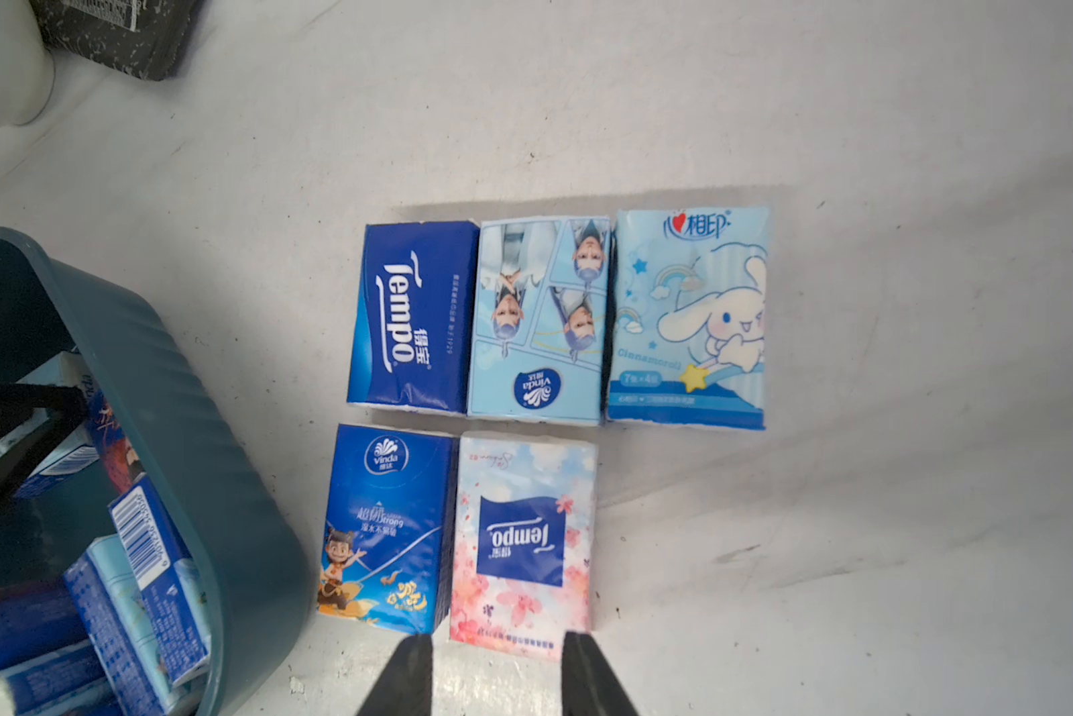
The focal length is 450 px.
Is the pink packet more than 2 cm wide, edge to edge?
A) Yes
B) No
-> A)
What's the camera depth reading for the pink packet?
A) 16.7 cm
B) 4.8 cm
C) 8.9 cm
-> A)
